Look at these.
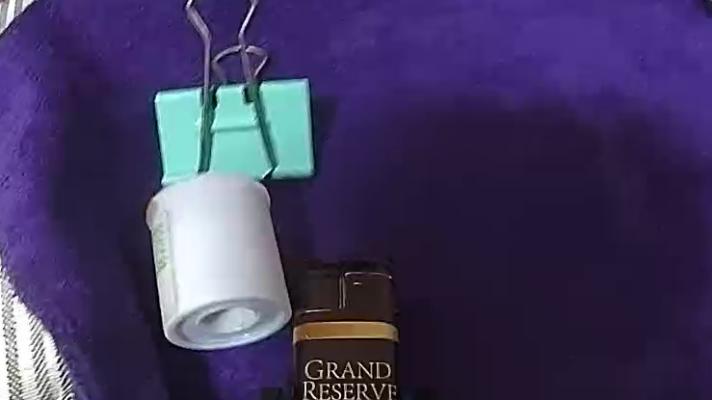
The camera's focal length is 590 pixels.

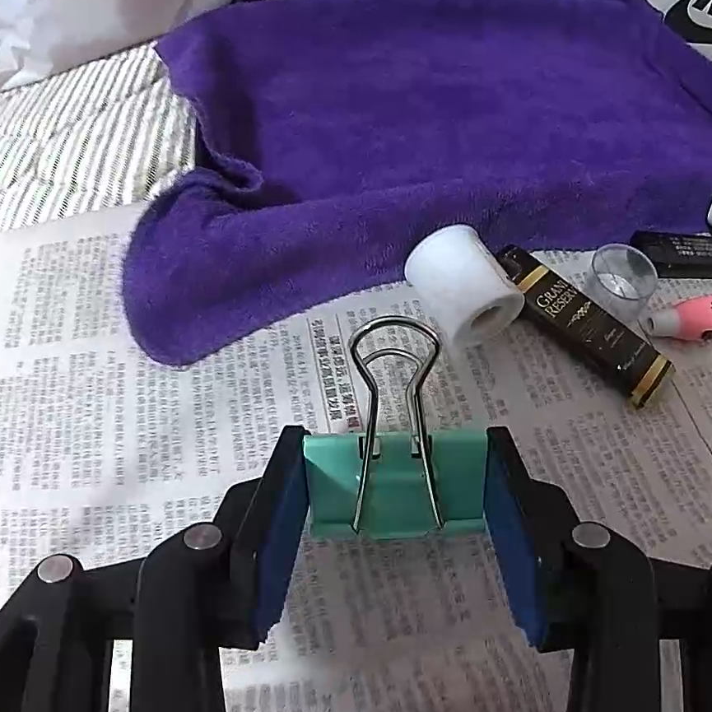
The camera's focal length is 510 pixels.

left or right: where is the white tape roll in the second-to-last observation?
Left
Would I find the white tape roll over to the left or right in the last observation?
Right
